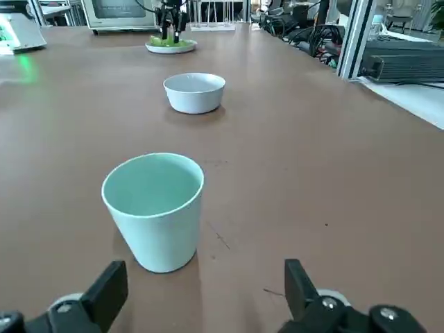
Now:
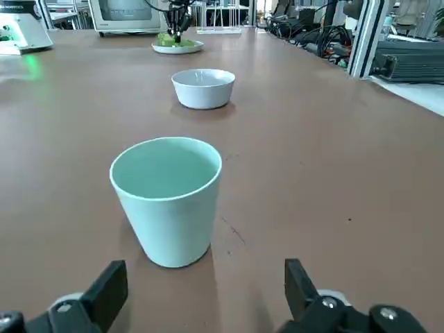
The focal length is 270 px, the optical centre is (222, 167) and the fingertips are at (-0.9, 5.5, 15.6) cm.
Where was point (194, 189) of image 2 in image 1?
[179, 205]
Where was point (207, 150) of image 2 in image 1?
[192, 166]
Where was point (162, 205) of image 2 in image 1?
[151, 221]
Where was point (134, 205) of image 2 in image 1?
[125, 221]
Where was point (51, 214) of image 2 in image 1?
[50, 221]
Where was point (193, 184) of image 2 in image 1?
[179, 198]
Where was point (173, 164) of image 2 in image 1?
[162, 177]
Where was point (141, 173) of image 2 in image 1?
[132, 188]
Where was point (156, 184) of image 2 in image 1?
[147, 197]
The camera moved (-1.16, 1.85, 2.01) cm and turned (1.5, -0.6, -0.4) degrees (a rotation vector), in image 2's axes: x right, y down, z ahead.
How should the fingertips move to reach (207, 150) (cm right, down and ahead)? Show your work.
Same point in image 1: (192, 166)
Lens distortion: small
Corrected for the turn = (192, 166) rotated by (-1.5, 0.6, 0.4) degrees = (195, 173)
Disparity in y = 173 − 150 = 23 px
Pixels from centre = 173 − 167 = 6 px
Depth = (focal length × move down − pixels from centre × move ahead) / disparity = (270 × 1.85 − 6 × 2.01) / 23 = (499.5 − 12.06) / 23 = 487.44 / 23 = 21.2 cm
Right of the camera = (x − centre x) × depth / focal length = (207 − 222) × 21.2 / 270 = -1.2 cm
Down from the camera = (y − centre y) × depth / focal length = (150 − 167) × 21.2 / 270 = -1.3 cm
Offset = (right, down, depth) − fingertips = (-1.2, -1.3, 21.2) − (-0.9, 5.5, 15.6) = (-0.3, -6.8, 5.6) cm
If I closed now, would that point be between the fingertips? no
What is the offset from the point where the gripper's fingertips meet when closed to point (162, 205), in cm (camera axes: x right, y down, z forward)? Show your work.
Same point in image 1: (151, 221)
Lens distortion: small
Corrected for the turn = (151, 221) rotated by (-1.5, 0.6, 0.4) degrees = (153, 228)
Disparity in y = 228 − 205 = 23 px
Pixels from centre = 228 − 167 = 61 px
Depth = (focal length × move down − pixels from centre × move ahead) / disparity = (270 × 1.85 − 61 × 2.01) / 23 = (499.5 − 122.61) / 23 = 376.89 / 23 = 16.4 cm
Right of the camera = (x − centre x) × depth / focal length = (162 − 222) × 16.4 / 270 = -3.6 cm
Down from the camera = (y − centre y) × depth / focal length = (205 − 167) × 16.4 / 270 = 2.3 cm
Offset = (right, down, depth) − fingertips = (-3.6, 2.3, 16.4) − (-0.9, 5.5, 15.6) = (-2.7, -3.2, 0.8) cm
If I closed now, would that point be between the fingertips? no
